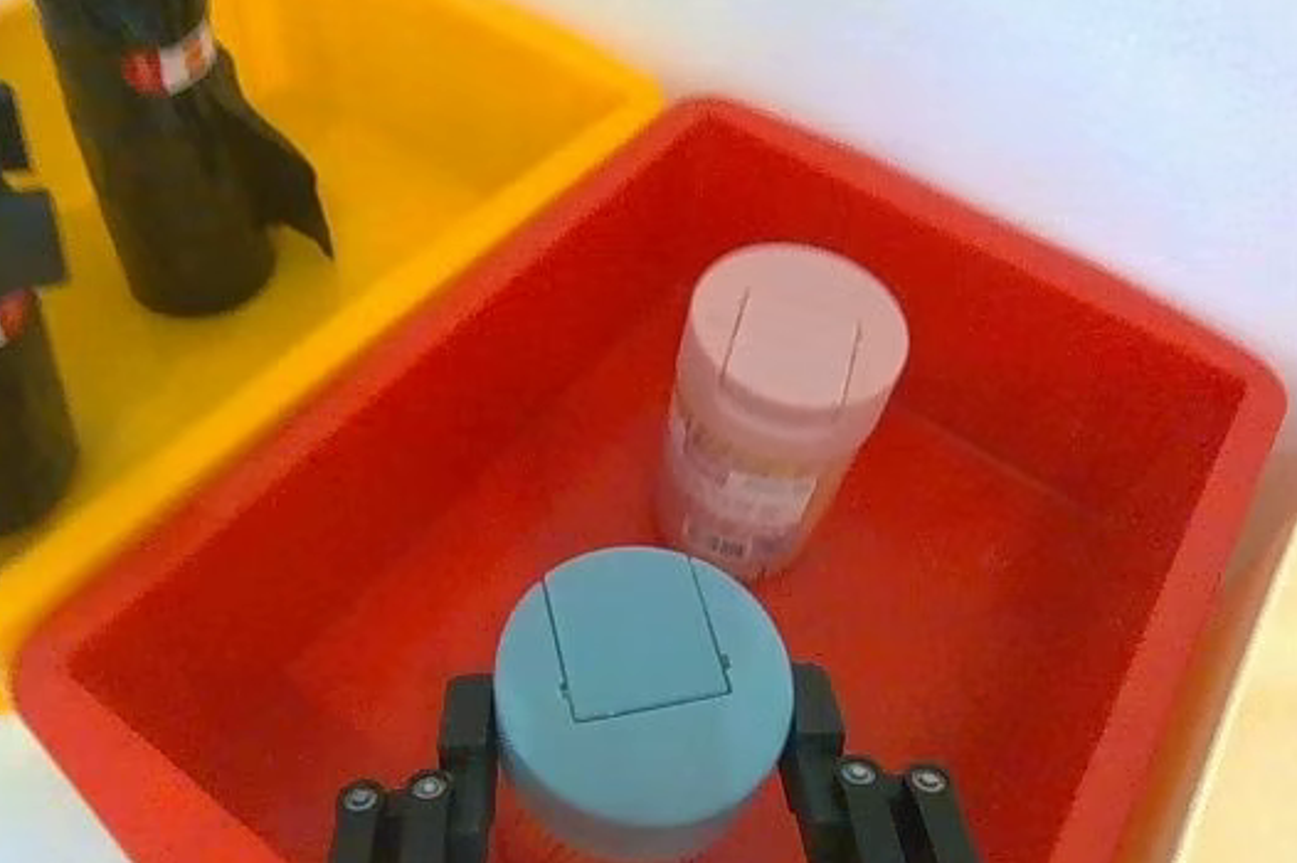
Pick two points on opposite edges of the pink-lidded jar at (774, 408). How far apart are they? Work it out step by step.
True size ≈ 4.6 cm
Opposite edges: (677, 360), (857, 450)
Size in the image = √((857 − 677)² + (450 − 360)²) = 201 px
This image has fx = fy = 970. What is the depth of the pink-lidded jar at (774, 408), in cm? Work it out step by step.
Distance = focal length × true size / size in the image = 970 × 4.6 / 201 = 22.2 cm
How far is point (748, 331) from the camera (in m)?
0.21
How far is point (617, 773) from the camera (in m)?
0.15
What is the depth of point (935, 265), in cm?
27.0
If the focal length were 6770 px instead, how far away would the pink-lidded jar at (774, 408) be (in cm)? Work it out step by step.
Distance = focal length × true size / size in the image = 6770 × 4.6 / 201 = 154.9 cm
